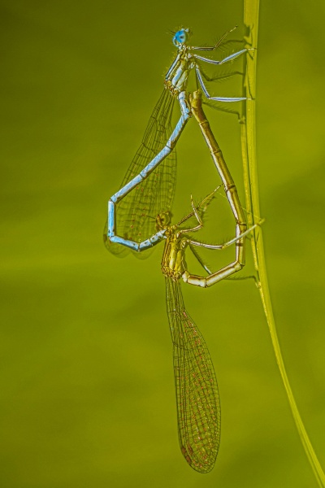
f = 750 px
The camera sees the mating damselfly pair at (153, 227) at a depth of 0.09 metres.
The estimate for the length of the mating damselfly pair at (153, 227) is 0.05 metres.
